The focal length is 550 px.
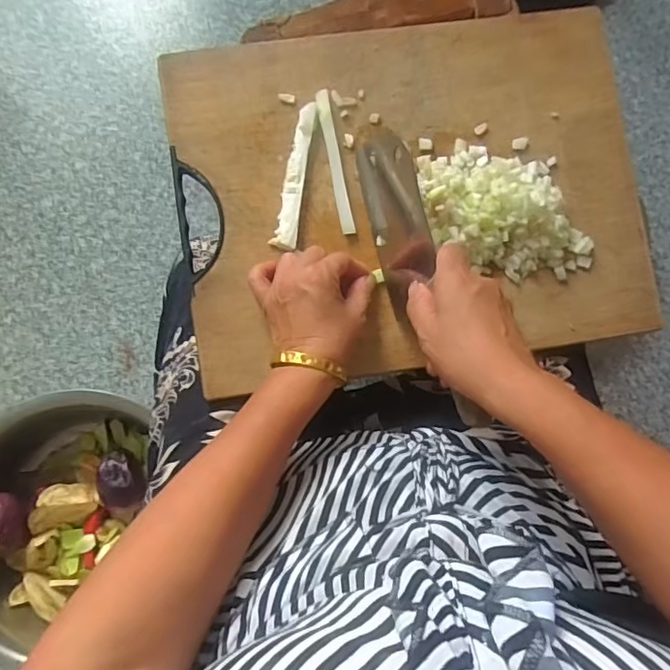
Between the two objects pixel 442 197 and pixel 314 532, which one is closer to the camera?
pixel 314 532

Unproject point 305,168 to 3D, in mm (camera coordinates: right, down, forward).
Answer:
(-25, -140, 465)

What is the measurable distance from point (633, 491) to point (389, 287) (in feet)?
0.801

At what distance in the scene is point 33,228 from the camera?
0.848m

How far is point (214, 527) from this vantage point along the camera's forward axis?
11.80 inches

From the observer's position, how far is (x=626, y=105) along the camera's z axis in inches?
36.71

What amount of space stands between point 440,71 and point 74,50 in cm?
68.7

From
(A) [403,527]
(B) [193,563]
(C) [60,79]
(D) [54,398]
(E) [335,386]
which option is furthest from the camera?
(C) [60,79]

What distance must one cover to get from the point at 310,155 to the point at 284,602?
1.121 ft

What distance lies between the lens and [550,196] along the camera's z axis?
46.1 cm

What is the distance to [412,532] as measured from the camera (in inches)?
12.19

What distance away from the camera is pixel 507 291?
1.560 feet

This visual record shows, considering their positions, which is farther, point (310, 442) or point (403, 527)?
point (310, 442)

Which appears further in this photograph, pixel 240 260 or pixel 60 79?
pixel 60 79

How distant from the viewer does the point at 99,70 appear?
34.74 inches

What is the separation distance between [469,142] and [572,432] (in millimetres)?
289

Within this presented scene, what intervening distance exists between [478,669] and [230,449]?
0.194 metres

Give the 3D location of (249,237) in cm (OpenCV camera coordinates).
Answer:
(-7.2, -8.2, 46.5)

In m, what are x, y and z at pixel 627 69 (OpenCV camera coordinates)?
(0.495, -0.449, 0.930)

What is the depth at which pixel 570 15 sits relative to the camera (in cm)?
49.2

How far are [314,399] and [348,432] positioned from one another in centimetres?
10.8

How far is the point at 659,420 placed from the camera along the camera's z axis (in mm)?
871

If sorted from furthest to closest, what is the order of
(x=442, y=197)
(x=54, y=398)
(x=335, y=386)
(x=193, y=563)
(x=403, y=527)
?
(x=54, y=398)
(x=442, y=197)
(x=335, y=386)
(x=403, y=527)
(x=193, y=563)
